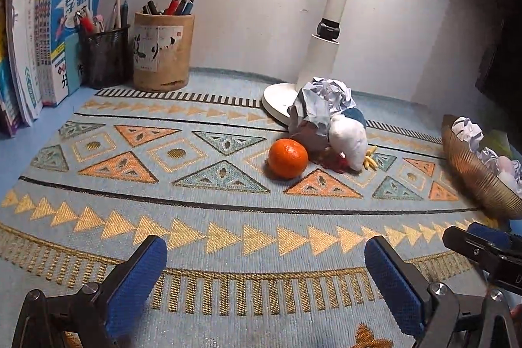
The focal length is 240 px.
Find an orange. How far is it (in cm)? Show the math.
Location: (287, 160)
Edges: (270, 148), (304, 170)
Size in pixels = sqrt((304 - 270)^2 + (170 - 148)^2) = 40 px
Real size: about 3.7 cm
Distance = focal length * real size / size in pixels = 240 * 3.7 / 40 = 22.2 cm
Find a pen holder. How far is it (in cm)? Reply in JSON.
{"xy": [162, 39], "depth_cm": 27.8}
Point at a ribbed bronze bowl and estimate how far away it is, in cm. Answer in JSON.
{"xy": [458, 159], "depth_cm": 27.1}
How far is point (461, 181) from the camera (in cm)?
31.8
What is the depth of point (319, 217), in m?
0.203
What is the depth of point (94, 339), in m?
0.040
